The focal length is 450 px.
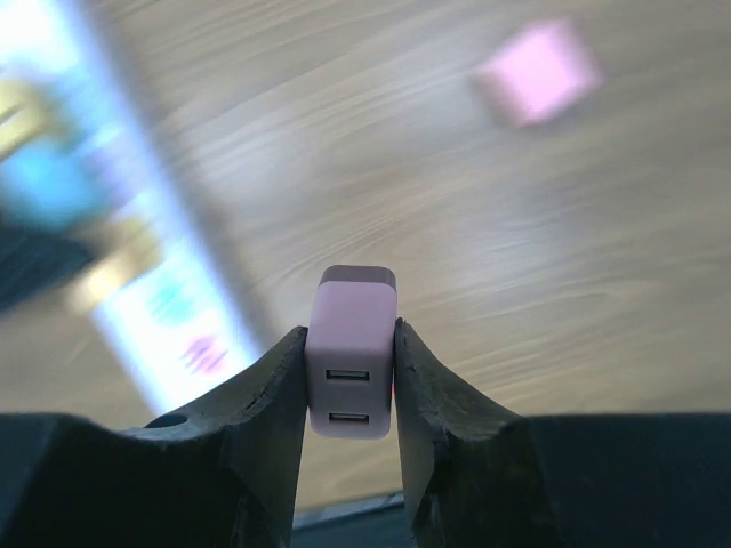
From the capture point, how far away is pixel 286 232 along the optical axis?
0.992ft

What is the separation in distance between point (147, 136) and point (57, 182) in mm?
70

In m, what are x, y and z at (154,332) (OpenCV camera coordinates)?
(-0.138, 0.036, 0.291)

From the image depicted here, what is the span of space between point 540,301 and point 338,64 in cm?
20.4

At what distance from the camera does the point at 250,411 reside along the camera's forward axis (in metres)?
0.079

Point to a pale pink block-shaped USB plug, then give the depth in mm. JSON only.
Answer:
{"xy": [351, 377], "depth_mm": 98}

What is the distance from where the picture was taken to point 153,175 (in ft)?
0.910

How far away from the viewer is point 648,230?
29.5 centimetres

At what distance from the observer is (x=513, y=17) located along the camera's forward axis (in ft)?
0.866

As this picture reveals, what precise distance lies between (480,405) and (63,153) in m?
0.263

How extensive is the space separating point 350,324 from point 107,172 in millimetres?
216

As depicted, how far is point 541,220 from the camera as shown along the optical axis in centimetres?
29.5

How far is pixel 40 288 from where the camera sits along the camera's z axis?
22.1 centimetres

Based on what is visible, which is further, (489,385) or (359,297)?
(489,385)

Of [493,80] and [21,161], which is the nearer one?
[21,161]

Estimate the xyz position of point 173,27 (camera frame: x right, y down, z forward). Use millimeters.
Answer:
(-118, -151, 270)

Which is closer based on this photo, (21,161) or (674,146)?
(21,161)

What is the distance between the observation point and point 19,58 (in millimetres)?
248
